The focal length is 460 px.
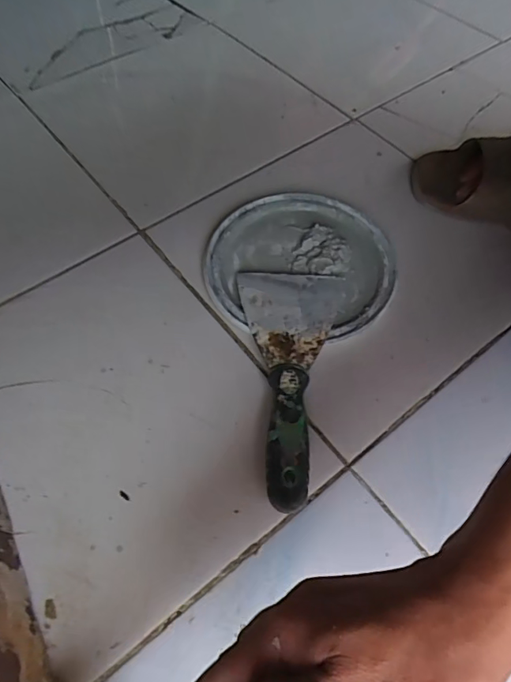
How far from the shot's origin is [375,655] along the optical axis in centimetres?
15.6

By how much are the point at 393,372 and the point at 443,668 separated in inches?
9.97

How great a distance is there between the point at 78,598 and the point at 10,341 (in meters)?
0.214

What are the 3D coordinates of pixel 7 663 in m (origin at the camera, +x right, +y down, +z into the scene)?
(-0.128, 0.166, 0.237)

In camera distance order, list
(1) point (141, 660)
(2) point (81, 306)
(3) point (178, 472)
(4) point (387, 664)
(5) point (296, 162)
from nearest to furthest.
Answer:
(4) point (387, 664)
(1) point (141, 660)
(3) point (178, 472)
(2) point (81, 306)
(5) point (296, 162)

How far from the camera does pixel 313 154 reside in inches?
20.94

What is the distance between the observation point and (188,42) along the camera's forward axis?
2.157 ft

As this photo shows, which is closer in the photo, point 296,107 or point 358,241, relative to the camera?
point 358,241

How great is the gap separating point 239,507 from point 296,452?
2.27 inches

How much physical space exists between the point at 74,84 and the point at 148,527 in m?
0.571

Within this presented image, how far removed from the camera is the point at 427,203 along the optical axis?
47.2cm

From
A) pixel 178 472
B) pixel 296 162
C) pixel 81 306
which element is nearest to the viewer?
pixel 178 472

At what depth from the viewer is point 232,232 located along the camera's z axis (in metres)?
0.451

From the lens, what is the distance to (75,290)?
1.391ft

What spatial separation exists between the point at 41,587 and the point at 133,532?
66 mm

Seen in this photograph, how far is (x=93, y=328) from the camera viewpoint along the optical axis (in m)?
0.404

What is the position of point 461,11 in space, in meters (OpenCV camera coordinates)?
(0.344, -0.551, 0.772)

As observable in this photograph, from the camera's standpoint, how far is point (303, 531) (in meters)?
0.322

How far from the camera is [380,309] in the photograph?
15.95 inches

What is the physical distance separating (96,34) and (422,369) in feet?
2.203

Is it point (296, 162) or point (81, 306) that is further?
point (296, 162)

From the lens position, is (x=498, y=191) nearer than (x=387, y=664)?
No

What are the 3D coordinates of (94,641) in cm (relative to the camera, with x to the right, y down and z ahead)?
(-10.1, 18.9, 29.0)
